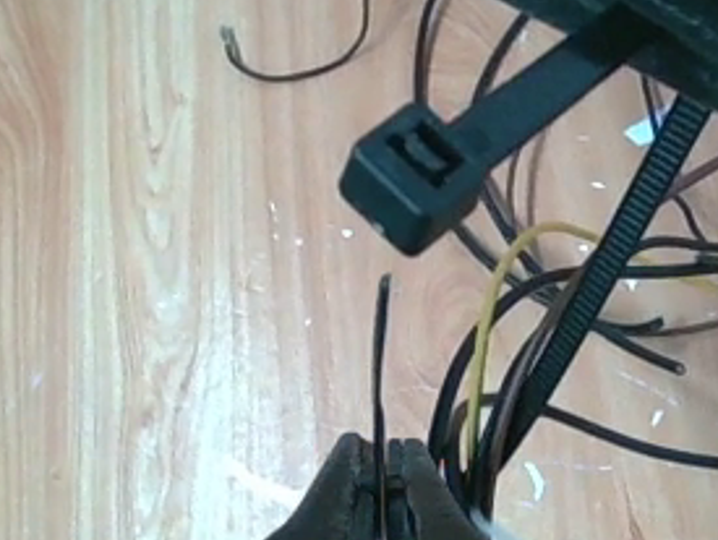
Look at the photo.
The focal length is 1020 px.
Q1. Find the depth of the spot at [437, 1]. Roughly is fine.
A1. 31 cm.

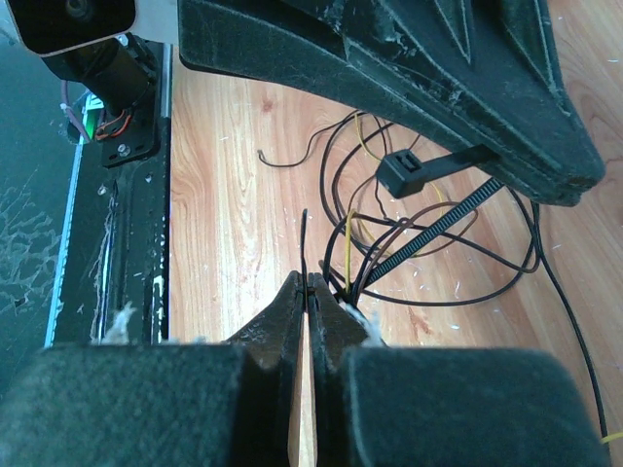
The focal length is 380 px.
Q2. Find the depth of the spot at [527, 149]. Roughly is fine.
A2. 8 cm.

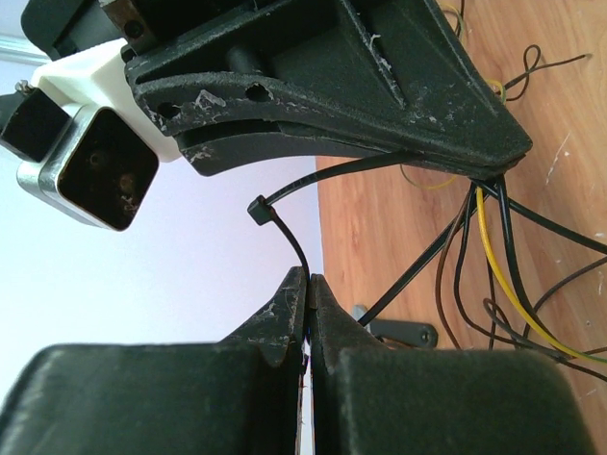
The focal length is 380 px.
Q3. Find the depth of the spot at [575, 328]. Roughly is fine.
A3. 21 cm.

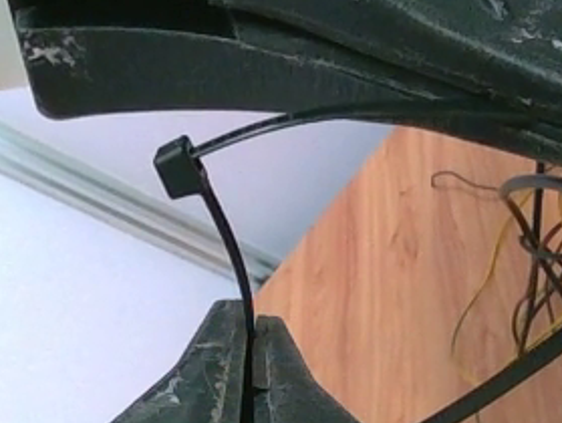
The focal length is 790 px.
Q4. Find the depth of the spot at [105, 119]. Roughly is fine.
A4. 81 cm.

